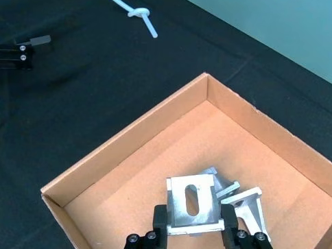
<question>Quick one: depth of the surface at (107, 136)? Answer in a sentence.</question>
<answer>The camera is 30.4 cm from the surface at (107, 136).</answer>
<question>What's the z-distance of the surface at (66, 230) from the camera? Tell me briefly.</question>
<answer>21.1 cm or so.</answer>
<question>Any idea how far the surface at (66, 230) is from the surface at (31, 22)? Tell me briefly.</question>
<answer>About 35.3 cm, straight-line.</answer>
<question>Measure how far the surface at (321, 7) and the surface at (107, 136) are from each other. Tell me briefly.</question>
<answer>Around 55.1 cm.</answer>
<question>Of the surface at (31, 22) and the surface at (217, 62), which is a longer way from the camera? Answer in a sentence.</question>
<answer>The surface at (31, 22) is farther.</answer>
